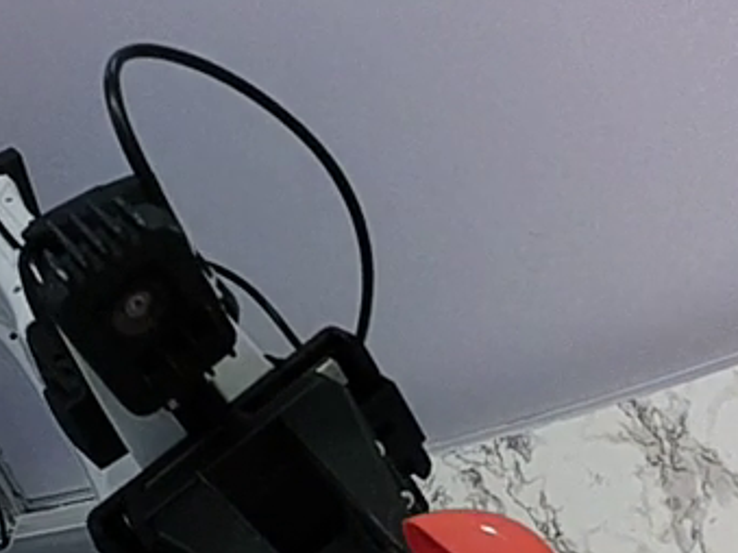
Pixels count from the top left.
The picture puts the surface at <349, 107> at a depth of 603 millimetres.
From the camera, the surface at <693, 297> is more distant than the surface at <55, 308> by 567 millimetres.
The camera sees the surface at <162, 360> at a depth of 180 millimetres.
The camera is separated from the surface at <11, 157> by 485 millimetres.
